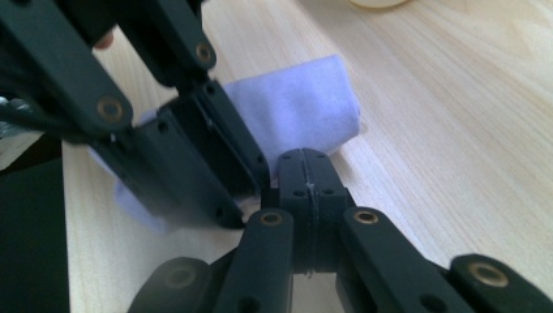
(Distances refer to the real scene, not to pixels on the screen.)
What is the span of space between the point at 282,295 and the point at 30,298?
29.9 cm

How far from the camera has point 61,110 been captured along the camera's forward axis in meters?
0.059

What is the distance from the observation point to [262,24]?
17.8 centimetres

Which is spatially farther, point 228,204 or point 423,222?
point 423,222

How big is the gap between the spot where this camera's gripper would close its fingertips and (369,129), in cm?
4.5

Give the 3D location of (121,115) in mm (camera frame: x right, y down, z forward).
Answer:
(-34, -9, 63)

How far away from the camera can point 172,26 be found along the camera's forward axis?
0.253 feet

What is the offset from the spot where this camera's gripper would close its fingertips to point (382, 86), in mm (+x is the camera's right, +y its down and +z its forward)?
(45, -41, 30)

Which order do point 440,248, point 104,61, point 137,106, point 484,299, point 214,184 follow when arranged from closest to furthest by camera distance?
1. point 484,299
2. point 214,184
3. point 440,248
4. point 137,106
5. point 104,61

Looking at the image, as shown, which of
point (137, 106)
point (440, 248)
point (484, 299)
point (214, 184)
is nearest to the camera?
point (484, 299)

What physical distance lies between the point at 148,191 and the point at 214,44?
0.131 meters

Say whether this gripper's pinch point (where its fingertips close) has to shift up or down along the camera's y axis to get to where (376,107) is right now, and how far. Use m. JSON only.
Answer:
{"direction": "up", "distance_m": 0.030}

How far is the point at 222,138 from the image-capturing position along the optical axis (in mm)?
87

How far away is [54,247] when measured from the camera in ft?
0.824

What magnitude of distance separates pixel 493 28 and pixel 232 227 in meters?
0.164

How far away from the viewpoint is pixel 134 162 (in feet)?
0.229

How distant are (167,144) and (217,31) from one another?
0.137 metres

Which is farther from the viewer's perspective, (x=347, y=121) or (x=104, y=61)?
(x=104, y=61)

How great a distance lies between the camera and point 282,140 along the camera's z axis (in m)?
0.096

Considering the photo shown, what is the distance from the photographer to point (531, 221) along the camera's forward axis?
0.343ft

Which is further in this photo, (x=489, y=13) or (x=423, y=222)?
(x=489, y=13)

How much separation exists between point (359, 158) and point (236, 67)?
0.293 feet

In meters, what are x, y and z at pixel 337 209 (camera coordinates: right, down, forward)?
(0.015, 0.013, 0.070)

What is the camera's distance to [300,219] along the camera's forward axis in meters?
0.070

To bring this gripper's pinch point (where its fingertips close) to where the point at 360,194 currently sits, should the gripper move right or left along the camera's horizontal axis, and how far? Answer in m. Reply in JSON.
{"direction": "right", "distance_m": 0.027}

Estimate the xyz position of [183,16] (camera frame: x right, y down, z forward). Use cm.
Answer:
(-2.6, -4.0, 8.0)
